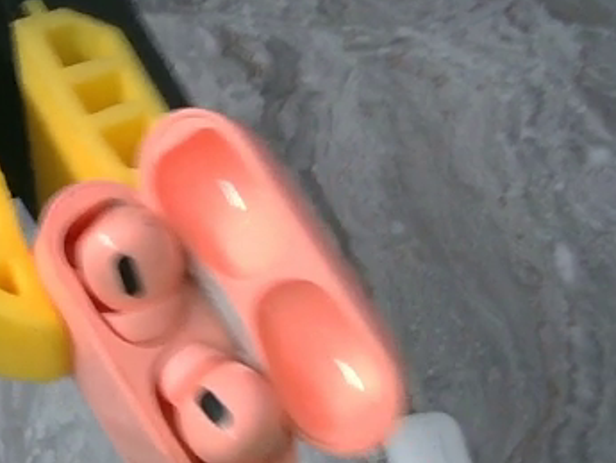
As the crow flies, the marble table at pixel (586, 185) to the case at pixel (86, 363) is 49.8 cm.
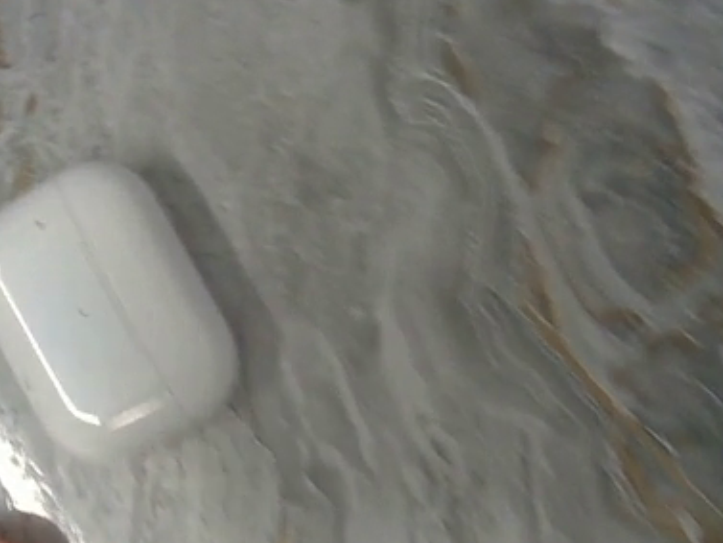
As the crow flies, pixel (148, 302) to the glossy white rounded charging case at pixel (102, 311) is 0.9 cm.
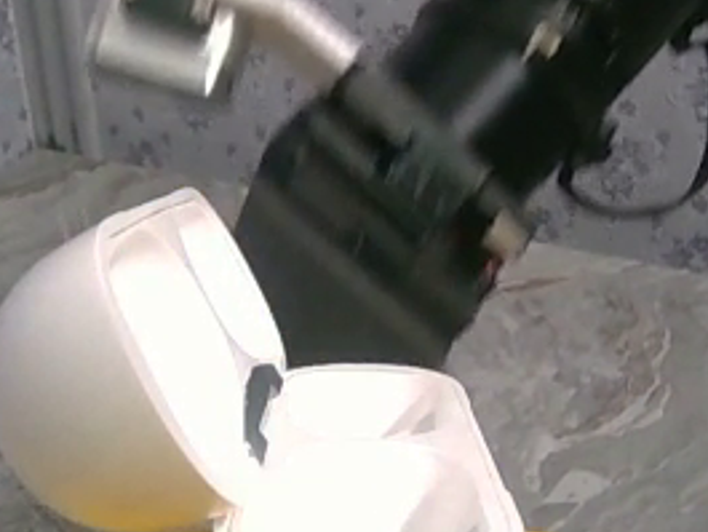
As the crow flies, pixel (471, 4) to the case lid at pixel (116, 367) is 23.0 cm.
